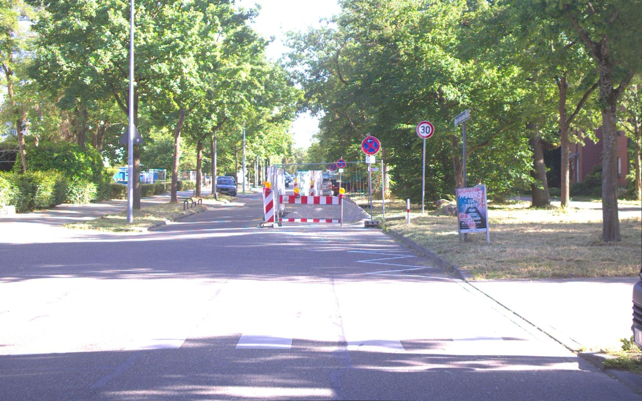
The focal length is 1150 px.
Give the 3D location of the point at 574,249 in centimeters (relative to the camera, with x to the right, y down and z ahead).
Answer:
(449, 92, 2010)

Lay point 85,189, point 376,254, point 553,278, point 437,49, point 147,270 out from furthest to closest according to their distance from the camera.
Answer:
point 85,189 > point 437,49 > point 376,254 > point 147,270 > point 553,278

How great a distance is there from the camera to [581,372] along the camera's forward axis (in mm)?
9171

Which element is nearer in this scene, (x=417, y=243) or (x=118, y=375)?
(x=118, y=375)

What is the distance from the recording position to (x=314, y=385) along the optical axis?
8369mm

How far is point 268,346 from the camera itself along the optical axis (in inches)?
405

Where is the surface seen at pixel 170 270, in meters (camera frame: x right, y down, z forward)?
(-2.47, 1.22, 19.04)

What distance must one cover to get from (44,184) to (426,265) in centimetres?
3141

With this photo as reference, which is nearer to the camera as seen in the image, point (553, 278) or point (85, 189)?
point (553, 278)

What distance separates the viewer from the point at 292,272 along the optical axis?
60.0ft

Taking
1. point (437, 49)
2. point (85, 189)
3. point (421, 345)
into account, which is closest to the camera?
point (421, 345)

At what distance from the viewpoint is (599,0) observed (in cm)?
1935

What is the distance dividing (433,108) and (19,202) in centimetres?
1644

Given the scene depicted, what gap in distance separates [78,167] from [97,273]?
1643 inches

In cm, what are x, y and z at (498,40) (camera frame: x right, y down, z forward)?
(616, -531, 3935)

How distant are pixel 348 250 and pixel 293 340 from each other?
43.6 feet

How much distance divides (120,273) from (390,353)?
30.9 ft

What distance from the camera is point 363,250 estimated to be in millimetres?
23983

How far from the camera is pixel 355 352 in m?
10.0

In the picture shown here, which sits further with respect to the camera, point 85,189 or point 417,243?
point 85,189

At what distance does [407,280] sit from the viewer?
55.9 ft

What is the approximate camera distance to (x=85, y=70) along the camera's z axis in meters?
43.8

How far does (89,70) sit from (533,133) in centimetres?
1718
